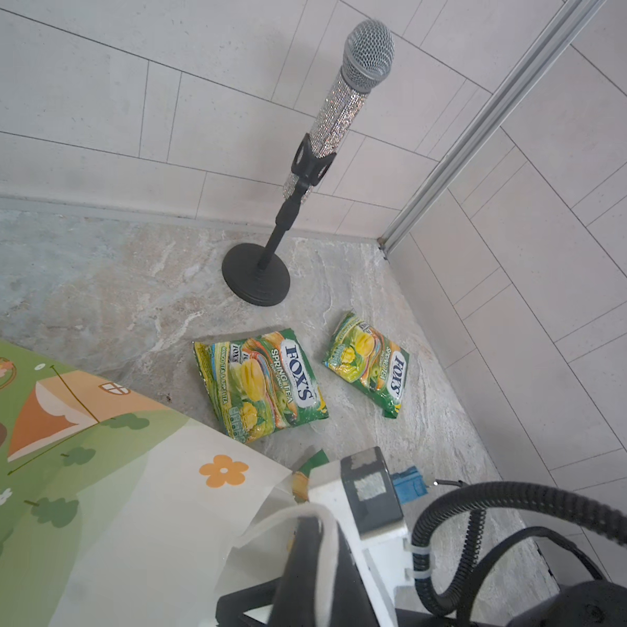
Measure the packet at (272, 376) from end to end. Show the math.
Real size ≈ 14.0 cm
Opposite edges: (209, 396), (309, 365)
Size in pixels = √((309 − 209)² + (396 − 365)²) = 105 px
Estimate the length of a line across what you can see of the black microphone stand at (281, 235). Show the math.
Real size ≈ 22.8 cm
Opposite edges: (241, 297), (335, 154)
Size in pixels = √((335 − 241)² + (297 − 154)²) = 171 px
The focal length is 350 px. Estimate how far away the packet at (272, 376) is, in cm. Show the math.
Depth = focal length × real size ÷ size in pixels = 350 × 14.0 ÷ 105 = 46.7 cm
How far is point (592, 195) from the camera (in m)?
0.541
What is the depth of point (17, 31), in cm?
33.9
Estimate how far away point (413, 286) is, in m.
0.810
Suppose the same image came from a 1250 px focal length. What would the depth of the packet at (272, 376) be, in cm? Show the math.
Depth = focal length × real size ÷ size in pixels = 1250 × 14.0 ÷ 105 = 166.7 cm
